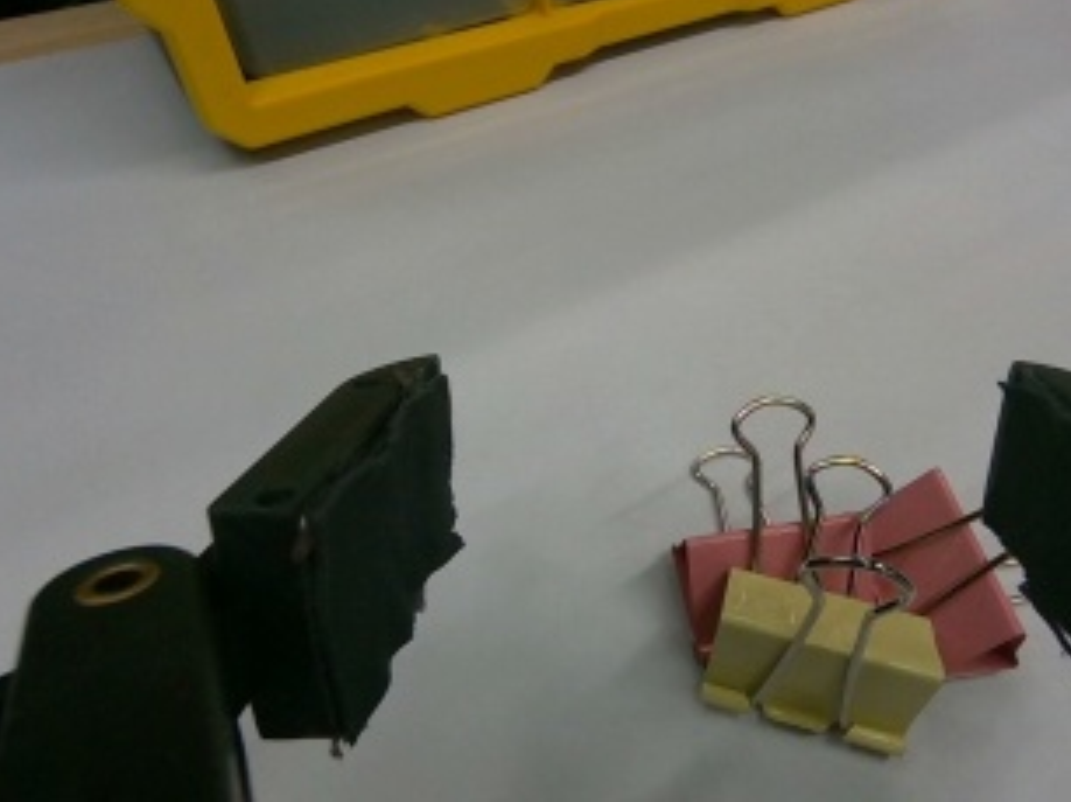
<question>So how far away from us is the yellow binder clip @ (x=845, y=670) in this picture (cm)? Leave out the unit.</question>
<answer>14.4</answer>
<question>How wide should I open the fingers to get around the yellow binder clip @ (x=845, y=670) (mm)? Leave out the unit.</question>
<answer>41</answer>
